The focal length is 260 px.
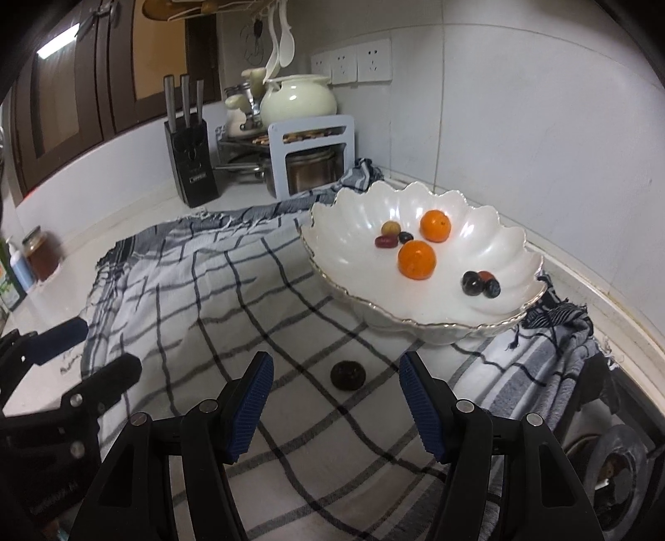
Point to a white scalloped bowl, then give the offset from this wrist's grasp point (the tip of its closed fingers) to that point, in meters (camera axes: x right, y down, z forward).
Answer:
(353, 216), offset (0.022, -0.134, 0.218)

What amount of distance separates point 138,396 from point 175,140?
48.1 cm

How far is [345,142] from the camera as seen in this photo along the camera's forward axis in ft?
1.482

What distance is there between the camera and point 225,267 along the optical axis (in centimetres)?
33.5

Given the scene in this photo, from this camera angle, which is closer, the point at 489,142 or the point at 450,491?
the point at 450,491

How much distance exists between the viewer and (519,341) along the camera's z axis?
220mm

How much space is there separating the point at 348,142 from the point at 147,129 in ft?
1.880

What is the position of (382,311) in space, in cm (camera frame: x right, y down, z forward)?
(3.2, 1.7, 17.5)

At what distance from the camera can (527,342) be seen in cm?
21.5

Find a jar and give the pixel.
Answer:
[39, 253]

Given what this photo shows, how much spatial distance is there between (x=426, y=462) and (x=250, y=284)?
0.880ft

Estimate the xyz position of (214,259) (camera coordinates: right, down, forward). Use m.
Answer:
(-0.185, -0.041, 0.354)

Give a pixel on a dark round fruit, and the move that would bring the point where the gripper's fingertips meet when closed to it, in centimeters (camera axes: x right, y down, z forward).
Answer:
[348,375], offset (0.8, 3.3, 6.2)

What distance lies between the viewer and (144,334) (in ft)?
0.791

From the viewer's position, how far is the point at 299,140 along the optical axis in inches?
16.02

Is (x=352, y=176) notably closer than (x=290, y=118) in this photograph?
No

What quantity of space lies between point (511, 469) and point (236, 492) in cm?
17.8

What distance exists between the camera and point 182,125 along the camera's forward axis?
1.291 feet

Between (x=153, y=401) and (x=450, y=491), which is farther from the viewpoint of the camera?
(x=153, y=401)

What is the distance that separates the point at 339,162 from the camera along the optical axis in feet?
1.604
